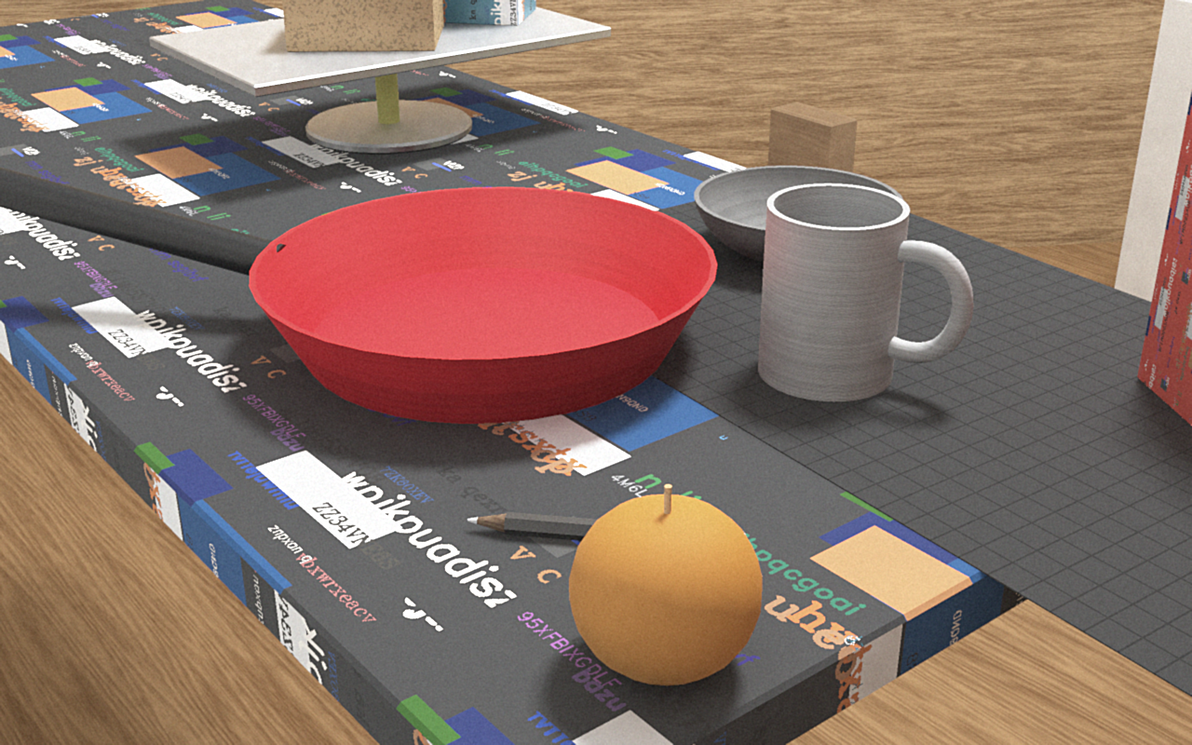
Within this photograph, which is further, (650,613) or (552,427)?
(552,427)

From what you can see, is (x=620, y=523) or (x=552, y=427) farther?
(x=552, y=427)

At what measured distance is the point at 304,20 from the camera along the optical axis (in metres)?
0.993

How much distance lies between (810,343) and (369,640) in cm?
26.8

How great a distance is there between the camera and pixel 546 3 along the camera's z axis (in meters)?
2.925

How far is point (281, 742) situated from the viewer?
5.763 ft

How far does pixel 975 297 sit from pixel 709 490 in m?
0.271

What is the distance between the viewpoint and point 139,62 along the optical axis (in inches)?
51.36

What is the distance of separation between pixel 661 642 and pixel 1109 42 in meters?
3.049

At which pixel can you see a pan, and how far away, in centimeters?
(444,291), 78.7 centimeters

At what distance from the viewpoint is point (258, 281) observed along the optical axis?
2.292 feet

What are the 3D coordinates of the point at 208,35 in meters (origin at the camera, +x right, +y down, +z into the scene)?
(-0.295, -0.256, 1.052)

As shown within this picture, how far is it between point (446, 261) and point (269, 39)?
0.330 metres

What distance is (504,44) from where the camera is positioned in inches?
40.38

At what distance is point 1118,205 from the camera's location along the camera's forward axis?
333.1 centimetres

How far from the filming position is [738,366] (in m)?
0.709

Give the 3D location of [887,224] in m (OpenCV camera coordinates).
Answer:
(0.135, -0.068, 0.641)

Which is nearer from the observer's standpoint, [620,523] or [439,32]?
[620,523]
